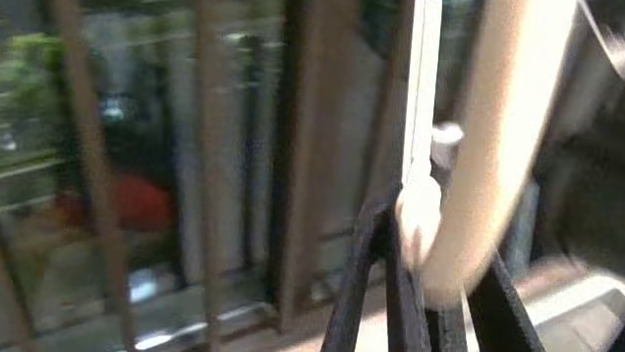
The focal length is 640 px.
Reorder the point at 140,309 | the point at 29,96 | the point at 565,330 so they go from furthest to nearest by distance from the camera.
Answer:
the point at 565,330
the point at 140,309
the point at 29,96

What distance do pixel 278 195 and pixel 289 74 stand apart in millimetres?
210

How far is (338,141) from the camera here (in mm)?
945

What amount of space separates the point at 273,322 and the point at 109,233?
15.95 inches

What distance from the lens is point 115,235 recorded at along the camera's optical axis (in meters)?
0.861

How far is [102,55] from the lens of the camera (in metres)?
0.700

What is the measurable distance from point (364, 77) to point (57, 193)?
16.42 inches

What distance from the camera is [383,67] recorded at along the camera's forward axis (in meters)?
0.891

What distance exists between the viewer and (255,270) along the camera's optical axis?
1083 millimetres

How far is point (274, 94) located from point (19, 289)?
0.415 metres

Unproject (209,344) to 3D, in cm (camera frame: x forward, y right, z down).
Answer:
(107.5, -17.4, 28.4)

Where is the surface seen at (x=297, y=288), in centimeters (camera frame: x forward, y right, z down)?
(110.0, -2.8, 19.4)

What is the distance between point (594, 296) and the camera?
158.5 centimetres

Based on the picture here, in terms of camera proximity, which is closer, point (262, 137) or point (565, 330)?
point (262, 137)

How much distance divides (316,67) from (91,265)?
0.405 meters

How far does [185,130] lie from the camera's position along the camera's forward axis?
817 mm

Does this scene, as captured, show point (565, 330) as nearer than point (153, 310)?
No

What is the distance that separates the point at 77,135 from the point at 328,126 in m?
0.327

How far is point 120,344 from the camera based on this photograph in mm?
1014

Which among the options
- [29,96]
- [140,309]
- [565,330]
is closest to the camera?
[29,96]

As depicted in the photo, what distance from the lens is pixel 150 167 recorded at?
82.8cm

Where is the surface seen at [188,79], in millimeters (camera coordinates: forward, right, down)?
(769, -144, -111)
